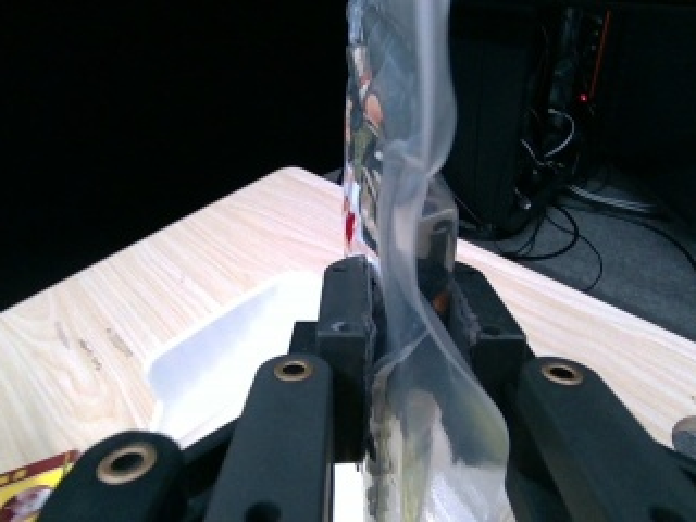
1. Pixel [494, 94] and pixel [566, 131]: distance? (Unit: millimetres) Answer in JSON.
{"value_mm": 377}
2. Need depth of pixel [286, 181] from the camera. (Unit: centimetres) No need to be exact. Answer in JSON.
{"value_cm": 63}
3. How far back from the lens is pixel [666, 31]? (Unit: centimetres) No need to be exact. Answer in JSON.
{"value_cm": 124}
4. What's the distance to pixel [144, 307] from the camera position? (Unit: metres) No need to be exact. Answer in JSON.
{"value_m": 0.47}
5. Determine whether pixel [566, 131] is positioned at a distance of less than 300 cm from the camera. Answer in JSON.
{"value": true}
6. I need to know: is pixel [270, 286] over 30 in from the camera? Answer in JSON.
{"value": false}
